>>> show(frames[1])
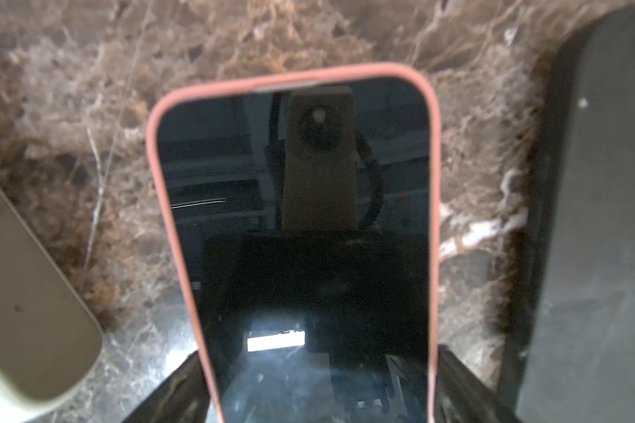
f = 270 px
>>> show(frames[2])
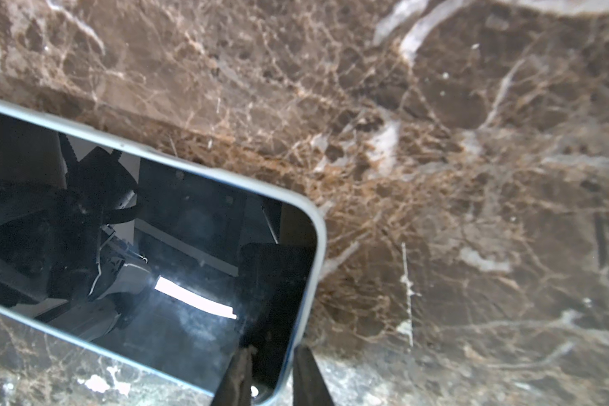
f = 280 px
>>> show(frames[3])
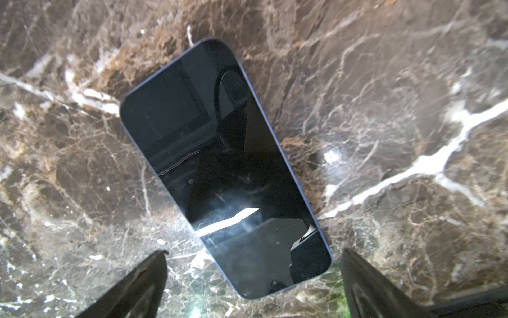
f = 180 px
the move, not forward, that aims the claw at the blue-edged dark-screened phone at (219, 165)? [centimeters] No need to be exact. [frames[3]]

Left 2 cm, up 4 cm

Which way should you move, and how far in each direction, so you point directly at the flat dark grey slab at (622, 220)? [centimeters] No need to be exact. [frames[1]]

Right 10 cm, up 5 cm

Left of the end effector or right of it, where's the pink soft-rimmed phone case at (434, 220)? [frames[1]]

Right

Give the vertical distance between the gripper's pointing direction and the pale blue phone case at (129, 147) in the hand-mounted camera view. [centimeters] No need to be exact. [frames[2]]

Up 6 cm

